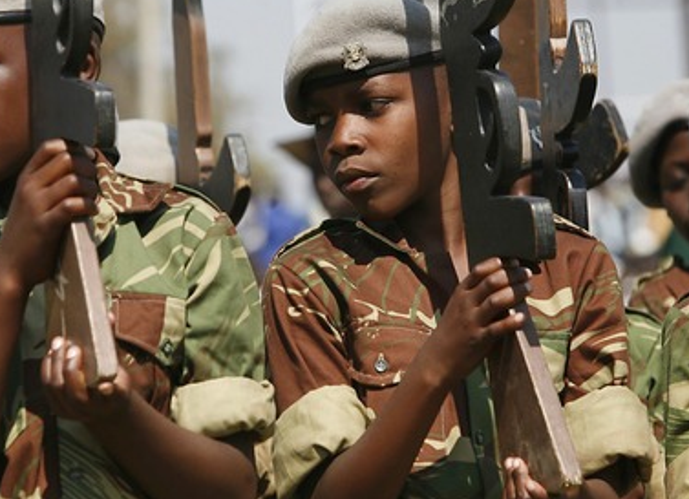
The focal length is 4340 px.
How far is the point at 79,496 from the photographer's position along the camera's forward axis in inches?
327

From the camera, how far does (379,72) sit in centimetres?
919

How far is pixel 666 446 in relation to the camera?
9.37 m

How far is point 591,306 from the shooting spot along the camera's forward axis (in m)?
9.11

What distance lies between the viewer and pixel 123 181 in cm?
894

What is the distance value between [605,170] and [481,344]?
4774 mm

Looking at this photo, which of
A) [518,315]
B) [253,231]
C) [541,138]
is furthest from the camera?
[253,231]

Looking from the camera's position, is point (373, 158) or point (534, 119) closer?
point (373, 158)

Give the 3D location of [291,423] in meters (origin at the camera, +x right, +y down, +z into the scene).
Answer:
(-0.11, 0.35, 8.78)

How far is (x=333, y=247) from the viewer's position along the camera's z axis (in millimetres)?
9337

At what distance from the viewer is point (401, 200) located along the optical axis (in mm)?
9163

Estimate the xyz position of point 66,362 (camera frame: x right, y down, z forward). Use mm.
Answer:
(-484, 197, 7564)

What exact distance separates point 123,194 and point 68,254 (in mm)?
1120

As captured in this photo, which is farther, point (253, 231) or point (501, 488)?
point (253, 231)

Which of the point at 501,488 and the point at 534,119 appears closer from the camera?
the point at 501,488

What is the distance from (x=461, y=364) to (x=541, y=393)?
0.34m

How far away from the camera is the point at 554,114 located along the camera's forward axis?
11306mm

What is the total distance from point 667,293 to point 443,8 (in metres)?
5.05

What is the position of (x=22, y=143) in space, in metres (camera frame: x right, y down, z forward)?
(-0.63, -0.21, 8.54)

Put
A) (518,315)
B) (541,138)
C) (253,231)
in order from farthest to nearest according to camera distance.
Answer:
1. (253,231)
2. (541,138)
3. (518,315)

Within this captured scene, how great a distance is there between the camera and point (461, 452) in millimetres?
8876

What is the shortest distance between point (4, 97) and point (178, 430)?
0.81 m

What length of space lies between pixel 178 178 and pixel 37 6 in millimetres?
4688
